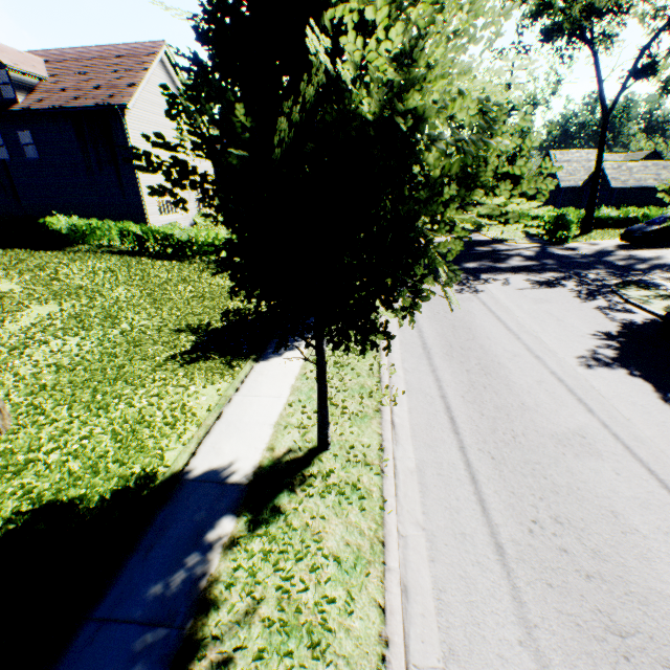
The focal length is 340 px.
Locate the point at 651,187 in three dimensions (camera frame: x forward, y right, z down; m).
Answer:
(31.27, 29.56, -13.73)

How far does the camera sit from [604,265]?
687 inches

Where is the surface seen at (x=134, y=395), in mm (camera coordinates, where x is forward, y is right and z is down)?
(6934, -4149, 1246)

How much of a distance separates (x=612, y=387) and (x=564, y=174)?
46344mm

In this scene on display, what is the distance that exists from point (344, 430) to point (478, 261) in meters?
16.6

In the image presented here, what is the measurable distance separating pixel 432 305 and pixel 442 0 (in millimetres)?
10053

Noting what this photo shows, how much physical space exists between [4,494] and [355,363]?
6415 mm

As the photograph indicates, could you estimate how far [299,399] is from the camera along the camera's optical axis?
6.77 m

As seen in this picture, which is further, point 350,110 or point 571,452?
point 571,452

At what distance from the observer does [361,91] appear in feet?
8.09

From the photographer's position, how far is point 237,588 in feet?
12.0

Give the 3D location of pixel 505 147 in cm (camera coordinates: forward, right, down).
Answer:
(272, 138, -153)

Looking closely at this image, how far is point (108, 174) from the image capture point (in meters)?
20.2

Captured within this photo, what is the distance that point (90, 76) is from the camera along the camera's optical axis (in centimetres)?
2014

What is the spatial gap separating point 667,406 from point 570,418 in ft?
6.91

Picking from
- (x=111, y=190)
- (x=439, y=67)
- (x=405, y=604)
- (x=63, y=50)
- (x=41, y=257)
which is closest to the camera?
(x=439, y=67)

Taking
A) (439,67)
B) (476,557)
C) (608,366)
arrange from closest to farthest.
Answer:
(439,67), (476,557), (608,366)

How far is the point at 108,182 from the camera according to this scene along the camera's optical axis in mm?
20438

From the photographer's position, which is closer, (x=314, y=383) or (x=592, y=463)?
(x=592, y=463)

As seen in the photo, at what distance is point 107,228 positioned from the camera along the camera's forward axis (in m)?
17.3

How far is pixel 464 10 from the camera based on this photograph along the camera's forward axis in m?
2.46

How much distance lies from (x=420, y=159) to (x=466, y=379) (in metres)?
5.98

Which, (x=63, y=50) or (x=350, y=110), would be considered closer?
(x=350, y=110)
